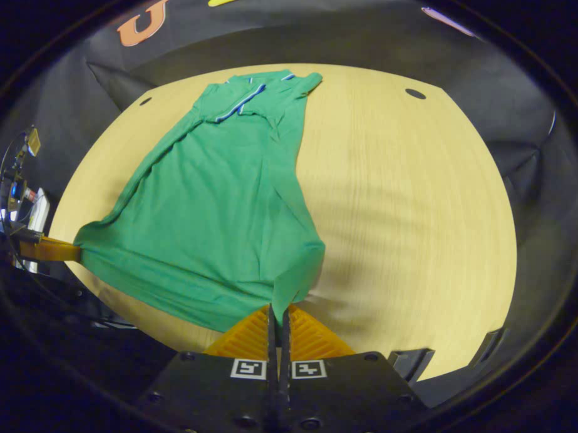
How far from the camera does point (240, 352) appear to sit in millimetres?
67

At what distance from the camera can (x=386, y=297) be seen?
0.443 feet

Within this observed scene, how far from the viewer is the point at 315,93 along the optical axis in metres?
0.238

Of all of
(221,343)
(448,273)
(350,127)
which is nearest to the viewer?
(221,343)

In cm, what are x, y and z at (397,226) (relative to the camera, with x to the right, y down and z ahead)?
(9.3, 0.9, 15.3)

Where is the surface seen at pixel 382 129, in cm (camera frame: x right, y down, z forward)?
(10.8, -11.4, 19.2)

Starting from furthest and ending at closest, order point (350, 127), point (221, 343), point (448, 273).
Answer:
point (350, 127), point (448, 273), point (221, 343)

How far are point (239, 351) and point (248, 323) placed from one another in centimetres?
2.3

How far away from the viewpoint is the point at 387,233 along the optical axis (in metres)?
0.152

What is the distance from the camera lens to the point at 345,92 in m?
0.229

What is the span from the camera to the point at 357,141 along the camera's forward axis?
189mm

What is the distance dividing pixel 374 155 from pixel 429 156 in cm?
7.3

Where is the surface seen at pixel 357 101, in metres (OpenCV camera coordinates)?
(0.094, -0.177, 0.217)

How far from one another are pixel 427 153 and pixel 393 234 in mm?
124

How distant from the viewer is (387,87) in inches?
9.14

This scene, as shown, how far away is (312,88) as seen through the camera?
24.6 centimetres

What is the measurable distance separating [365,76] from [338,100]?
0.412ft

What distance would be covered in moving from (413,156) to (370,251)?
0.129 meters

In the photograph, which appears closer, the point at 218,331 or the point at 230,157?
the point at 218,331

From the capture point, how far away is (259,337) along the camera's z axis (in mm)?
80

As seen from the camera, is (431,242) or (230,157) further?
(230,157)

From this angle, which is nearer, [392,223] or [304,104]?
[392,223]

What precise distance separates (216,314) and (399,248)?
0.165m
